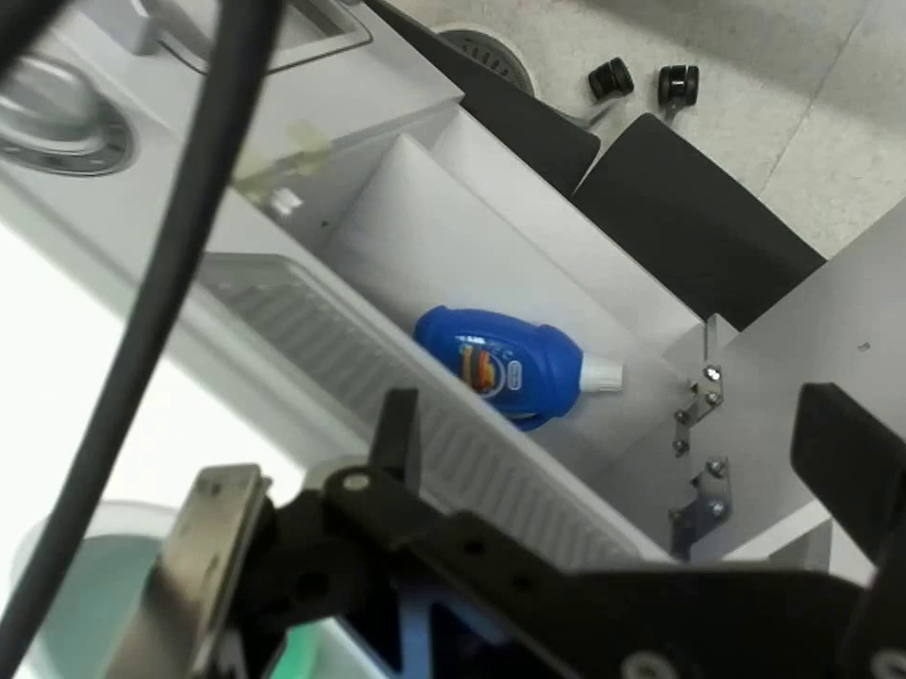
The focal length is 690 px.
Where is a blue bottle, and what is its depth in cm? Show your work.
Pixel: (522, 364)
Edge pixels: (425, 314), (576, 400)
Span in pixels = sqrt((576 - 425)^2 + (400 - 314)^2) = 174 px
True span ≈ 10.8 cm
Distance from the camera = focal length * true span / span in pixels = 690 * 10.8 / 174 = 42.8 cm
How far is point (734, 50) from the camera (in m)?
0.904
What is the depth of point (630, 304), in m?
0.533
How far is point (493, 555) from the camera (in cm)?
8.9
